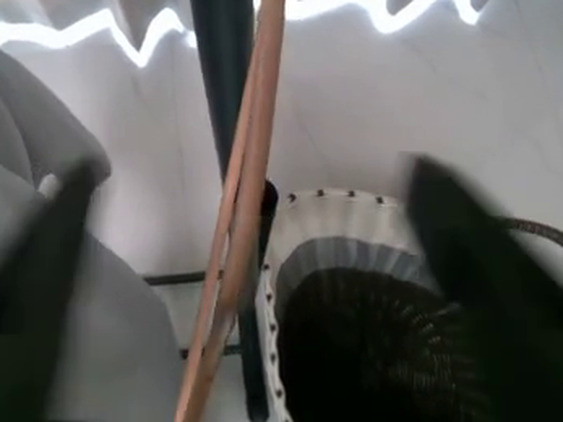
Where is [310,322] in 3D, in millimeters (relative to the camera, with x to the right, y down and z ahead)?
(48, 192, 935)

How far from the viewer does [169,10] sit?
115.1cm

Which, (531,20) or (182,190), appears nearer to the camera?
(182,190)

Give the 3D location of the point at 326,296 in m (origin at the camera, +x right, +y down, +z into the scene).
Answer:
(0.077, 0.147, 0.938)

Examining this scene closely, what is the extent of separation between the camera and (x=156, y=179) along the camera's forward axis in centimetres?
109.6

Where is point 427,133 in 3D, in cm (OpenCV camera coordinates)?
(32.1, -17.3, 120.8)

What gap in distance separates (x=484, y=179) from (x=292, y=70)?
0.481 metres

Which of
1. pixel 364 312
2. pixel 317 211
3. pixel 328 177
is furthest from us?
pixel 328 177

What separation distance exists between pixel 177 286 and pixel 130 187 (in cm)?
23.7

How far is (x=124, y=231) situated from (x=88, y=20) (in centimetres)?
50.3

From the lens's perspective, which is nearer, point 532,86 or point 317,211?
point 317,211

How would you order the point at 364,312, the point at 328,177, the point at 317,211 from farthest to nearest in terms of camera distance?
the point at 328,177
the point at 364,312
the point at 317,211

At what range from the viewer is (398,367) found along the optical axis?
3.065 ft

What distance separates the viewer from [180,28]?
1.195 m

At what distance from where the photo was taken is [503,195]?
1.172m

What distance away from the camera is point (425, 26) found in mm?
1280

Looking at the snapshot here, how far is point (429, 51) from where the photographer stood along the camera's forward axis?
126.7 cm

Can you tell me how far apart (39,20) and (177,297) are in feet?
2.258

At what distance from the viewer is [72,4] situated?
108.1 cm

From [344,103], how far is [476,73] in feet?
1.032

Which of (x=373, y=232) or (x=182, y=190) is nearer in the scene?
(x=373, y=232)

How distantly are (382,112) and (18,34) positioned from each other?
2.804 feet

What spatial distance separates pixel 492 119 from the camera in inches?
48.30
